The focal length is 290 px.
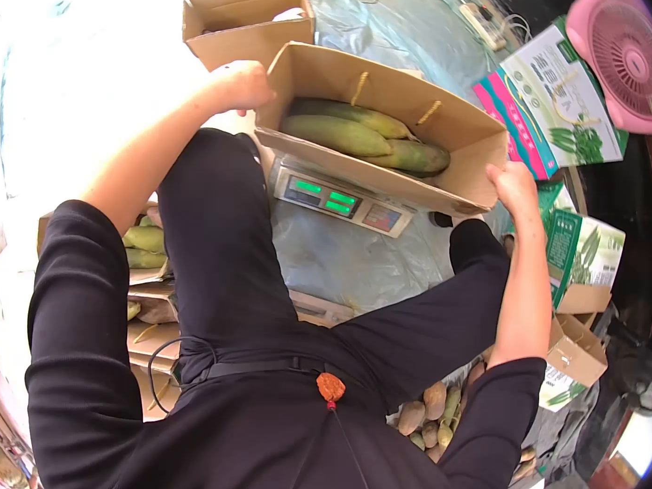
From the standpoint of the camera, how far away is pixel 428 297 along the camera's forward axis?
0.419 m

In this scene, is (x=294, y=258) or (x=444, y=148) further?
(x=294, y=258)

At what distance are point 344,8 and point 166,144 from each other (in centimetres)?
78.3

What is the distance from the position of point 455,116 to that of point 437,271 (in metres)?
0.479

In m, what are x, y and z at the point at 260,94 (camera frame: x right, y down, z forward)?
(-0.069, -0.172, 0.291)

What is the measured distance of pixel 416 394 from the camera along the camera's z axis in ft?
1.376

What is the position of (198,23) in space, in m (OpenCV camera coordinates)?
(-0.253, -0.490, 0.443)

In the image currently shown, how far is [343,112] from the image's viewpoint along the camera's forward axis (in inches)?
19.02

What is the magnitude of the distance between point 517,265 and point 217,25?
0.726 metres

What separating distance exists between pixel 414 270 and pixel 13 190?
4.808 ft

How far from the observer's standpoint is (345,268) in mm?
740

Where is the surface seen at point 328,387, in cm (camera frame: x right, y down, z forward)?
(0.8, 15.5, 28.5)

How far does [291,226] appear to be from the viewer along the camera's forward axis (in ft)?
2.336

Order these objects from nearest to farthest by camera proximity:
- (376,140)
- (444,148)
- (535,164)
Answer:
(376,140) → (444,148) → (535,164)

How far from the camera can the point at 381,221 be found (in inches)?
27.56

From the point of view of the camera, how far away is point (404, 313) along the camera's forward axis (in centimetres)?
43.0

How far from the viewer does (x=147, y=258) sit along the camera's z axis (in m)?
0.606

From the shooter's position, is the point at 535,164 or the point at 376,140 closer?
the point at 376,140

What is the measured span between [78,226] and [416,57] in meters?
0.872

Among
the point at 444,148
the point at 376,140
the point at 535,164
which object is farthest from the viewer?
the point at 535,164

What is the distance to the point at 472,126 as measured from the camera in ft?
1.318

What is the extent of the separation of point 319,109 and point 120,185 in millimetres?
411

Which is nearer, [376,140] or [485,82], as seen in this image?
[376,140]
